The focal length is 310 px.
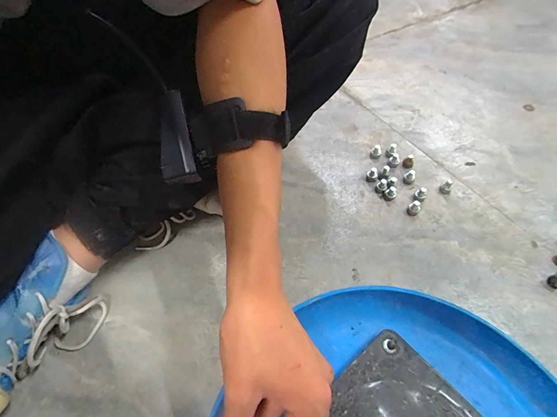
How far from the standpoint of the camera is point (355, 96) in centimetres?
53.9

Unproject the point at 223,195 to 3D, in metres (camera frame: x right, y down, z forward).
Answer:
(-0.041, -0.010, 0.231)

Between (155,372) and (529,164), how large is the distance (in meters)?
0.528

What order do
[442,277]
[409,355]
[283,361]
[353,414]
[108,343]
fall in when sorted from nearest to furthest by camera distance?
[283,361] → [353,414] → [409,355] → [108,343] → [442,277]

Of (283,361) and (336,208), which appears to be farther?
(336,208)

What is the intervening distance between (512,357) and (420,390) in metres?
0.090

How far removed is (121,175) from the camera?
283mm

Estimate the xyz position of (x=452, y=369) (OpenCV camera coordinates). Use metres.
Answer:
(0.155, 0.144, 0.274)

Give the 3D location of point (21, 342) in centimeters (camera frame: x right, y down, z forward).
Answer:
(-21.2, 11.0, 25.4)

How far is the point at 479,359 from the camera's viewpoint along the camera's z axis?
0.274 metres

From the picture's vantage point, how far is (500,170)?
0.424 m

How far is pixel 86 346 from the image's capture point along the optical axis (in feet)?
0.966

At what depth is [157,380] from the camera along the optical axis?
0.276 m

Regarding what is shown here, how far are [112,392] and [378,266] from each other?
0.934 feet

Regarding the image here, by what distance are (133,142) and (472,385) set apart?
370 mm

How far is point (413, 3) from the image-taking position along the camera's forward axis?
29.87 inches

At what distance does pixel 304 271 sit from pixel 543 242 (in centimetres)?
28.0

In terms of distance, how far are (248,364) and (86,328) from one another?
20.6cm

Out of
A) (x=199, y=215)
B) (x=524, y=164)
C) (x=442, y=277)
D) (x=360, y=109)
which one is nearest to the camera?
(x=442, y=277)

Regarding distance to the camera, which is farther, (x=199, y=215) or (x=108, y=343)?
(x=199, y=215)

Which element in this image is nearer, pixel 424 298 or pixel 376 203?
pixel 424 298

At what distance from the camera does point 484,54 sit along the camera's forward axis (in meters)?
0.632

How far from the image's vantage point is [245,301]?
20.0cm
